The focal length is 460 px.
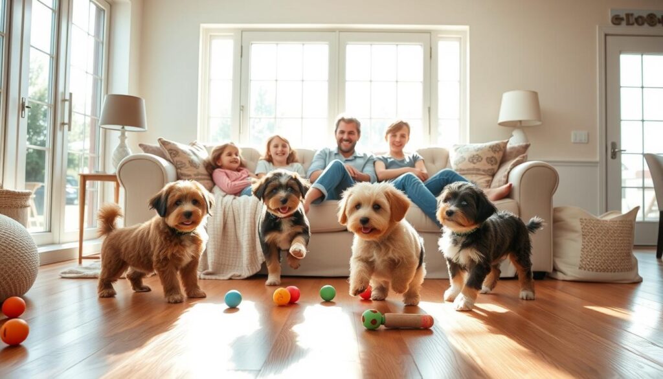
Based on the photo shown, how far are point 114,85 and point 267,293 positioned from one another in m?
3.69

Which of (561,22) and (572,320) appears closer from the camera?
(572,320)

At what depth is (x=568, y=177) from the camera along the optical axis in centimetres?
544

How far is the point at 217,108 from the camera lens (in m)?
5.64

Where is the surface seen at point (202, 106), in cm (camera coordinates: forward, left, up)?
(558, 156, 101)

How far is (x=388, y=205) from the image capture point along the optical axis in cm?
217

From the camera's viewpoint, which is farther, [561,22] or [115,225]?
[561,22]

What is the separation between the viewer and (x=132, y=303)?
7.69 ft

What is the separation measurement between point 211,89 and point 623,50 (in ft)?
16.5

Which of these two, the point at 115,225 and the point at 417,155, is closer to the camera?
the point at 115,225

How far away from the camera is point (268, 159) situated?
4.02 m

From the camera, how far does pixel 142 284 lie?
2861mm

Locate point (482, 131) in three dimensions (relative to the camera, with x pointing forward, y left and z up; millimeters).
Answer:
(5406, -1769, 677)

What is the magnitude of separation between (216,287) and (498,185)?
2.30 metres

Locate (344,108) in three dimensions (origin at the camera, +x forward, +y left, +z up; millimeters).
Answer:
(5520, -151, 971)

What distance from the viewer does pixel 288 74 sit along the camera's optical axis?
18.3 ft

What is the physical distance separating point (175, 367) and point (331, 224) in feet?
6.59

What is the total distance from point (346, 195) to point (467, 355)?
3.20ft

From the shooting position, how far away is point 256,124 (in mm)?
5566

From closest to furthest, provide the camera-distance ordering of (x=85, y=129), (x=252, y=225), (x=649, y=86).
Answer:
(x=252, y=225)
(x=85, y=129)
(x=649, y=86)

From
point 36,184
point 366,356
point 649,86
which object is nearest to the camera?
point 366,356

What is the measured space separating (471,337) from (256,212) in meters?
1.95

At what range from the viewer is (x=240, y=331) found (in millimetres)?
1820
